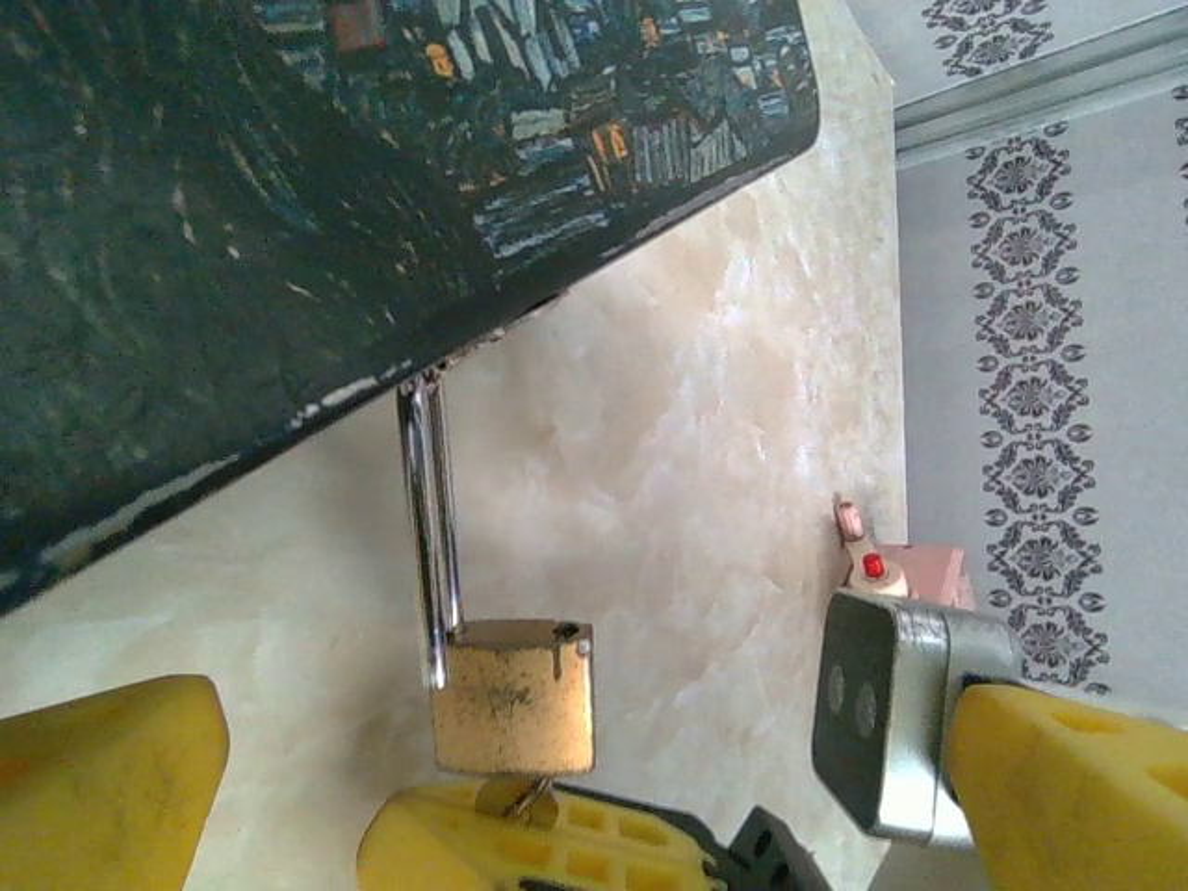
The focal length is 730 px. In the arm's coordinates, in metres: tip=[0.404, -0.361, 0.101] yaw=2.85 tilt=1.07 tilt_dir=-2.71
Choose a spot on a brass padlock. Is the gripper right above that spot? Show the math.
Brass padlock: pixel (509, 678)
Going straight down, the gripper lands at: (246, 665)
Gap right in the picture ≈ 0.021 m
Gap up in the picture ≈ 0.000 m
Picture right, in the arm's axes = (cos(yaw), sin(yaw)) = (cos(2.85), sin(2.85)) = (-0.958, 0.287)
Picture up, in the arm's axes = (-sin(yaw), cos(yaw)) = (-0.287, -0.958)
Move = gap right × picture right + gap up × picture up = 0.021 × (-0.958, 0.287) + 0.000 × (-0.287, -0.958) = (-0.020, 0.006) m
Goal = tip + move = (0.404, -0.361) + (-0.020, 0.006) = (0.384, -0.355) m
Length of the move = √((-0.020)² + 0.006²) = 0.021 m
Lined up (within 0.02 m)? 0.021 ≥ 0.02, so no
